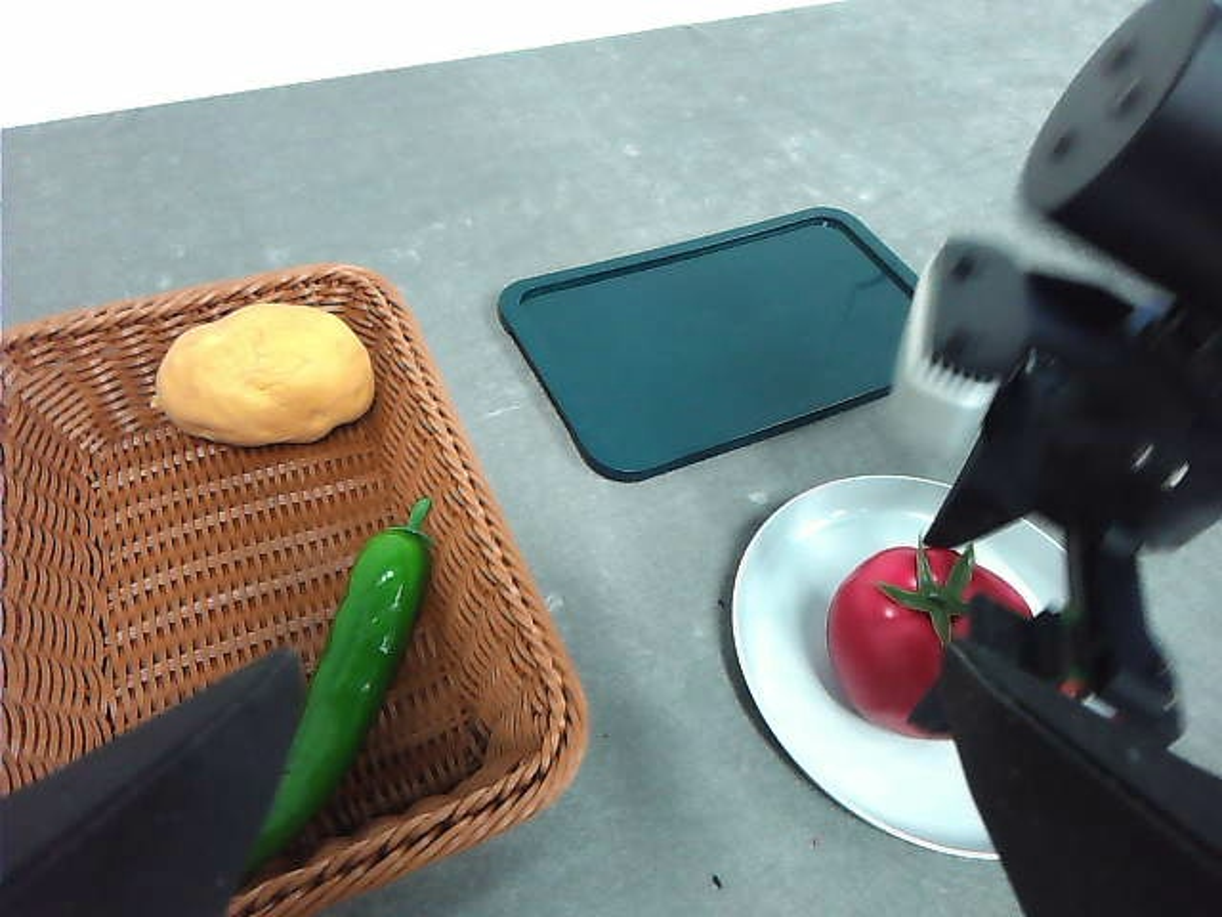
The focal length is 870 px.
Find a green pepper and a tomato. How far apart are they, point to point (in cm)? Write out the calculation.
Green pepper: pixel (354, 660), depth ≈ 33.8 cm
Tomato: pixel (898, 640), depth ≈ 34.6 cm
Gap in the image plane ≈ 21.4 cm
Depth gap = 34.6 - 33.8 = 0.8 cm
Distance = sqrt(gap in the image plane^2 + depth gap^2) = sqrt(21.4^2 + 0.8^2) = 21.4 cm
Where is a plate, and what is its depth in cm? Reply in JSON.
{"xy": [783, 614], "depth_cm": 41.0}
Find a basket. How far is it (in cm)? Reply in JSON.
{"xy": [516, 652], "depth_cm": 32.9}
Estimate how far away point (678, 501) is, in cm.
45.5
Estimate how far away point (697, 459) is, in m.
0.471
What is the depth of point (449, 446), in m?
0.379
